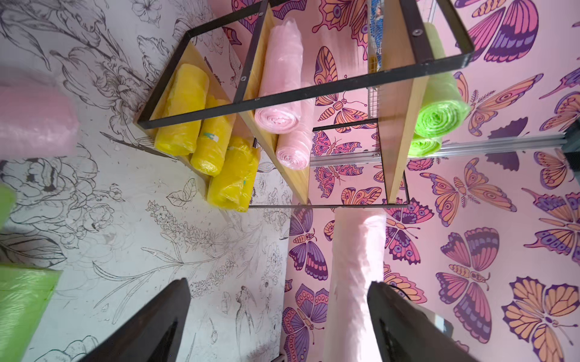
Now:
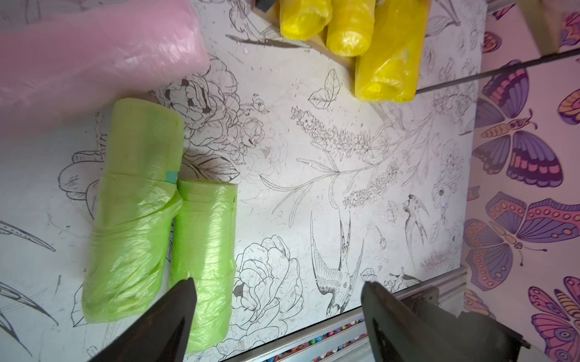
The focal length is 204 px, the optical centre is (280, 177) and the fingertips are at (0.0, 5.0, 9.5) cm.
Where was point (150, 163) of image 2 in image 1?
out of view
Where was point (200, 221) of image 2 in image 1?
out of view
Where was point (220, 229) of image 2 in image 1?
[16, 325]
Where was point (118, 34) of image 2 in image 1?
out of view
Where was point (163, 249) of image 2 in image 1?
out of view
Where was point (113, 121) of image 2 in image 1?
out of view
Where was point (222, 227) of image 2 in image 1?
[21, 322]
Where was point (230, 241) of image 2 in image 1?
[23, 345]
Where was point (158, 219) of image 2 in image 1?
out of view
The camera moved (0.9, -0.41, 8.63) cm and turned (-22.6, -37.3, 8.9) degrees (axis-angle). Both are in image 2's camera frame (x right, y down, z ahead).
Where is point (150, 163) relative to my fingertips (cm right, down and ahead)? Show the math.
Same point in image 1: out of view, so can't triangulate
Depth ≈ 14.3 cm
Right of the camera = (x − centre x) × depth ÷ focal length = (150 − 280) × 14.3 ÷ 204 = -9.1 cm
Down from the camera = (y − centre y) × depth ÷ focal length = (163 − 177) × 14.3 ÷ 204 = -1.0 cm
From the fingertips = (right, down, depth) − fingertips = (-9.1, -1.0, 14.3) − (0.0, 5.0, 9.5) = (-9.1, -6.0, 4.8) cm
If I closed now, would that point be between the fingertips? no
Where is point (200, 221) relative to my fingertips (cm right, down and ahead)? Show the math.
Same point in image 1: out of view, so can't triangulate
Depth ≈ 16.6 cm
Right of the camera ≈ -6.6 cm
Down from the camera ≈ 3.4 cm
From the fingertips = (right, down, depth) − fingertips = (-6.6, 3.4, 16.6) − (0.0, 5.0, 9.5) = (-6.6, -1.6, 7.1) cm
If I closed now, would that point be between the fingertips? no
